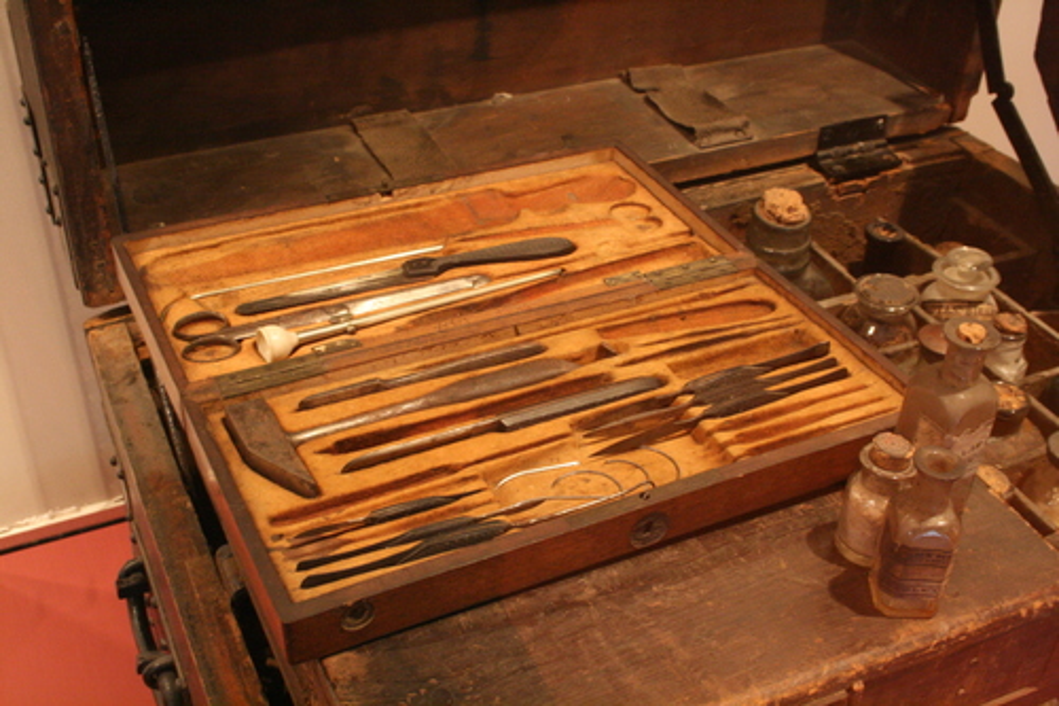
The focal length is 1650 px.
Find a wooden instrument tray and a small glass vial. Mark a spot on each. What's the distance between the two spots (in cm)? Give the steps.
Wooden instrument tray: pixel (492, 422), depth ≈ 89.3 cm
Small glass vial: pixel (918, 539), depth ≈ 79.7 cm
Offset in the image plane ≈ 21.5 cm
Depth offset = 89.3 − 79.7 = 9.6 cm
Straight-line distance = √(offset in the image plane² + depth offset²) = √(21.5² + 9.6²) = 23.5 cm
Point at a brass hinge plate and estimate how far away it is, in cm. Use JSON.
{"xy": [680, 274], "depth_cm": 99.6}
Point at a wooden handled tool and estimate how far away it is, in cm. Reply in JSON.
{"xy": [507, 422], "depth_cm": 88.8}
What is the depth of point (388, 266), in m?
1.024
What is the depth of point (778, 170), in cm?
125.5
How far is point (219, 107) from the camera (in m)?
1.176
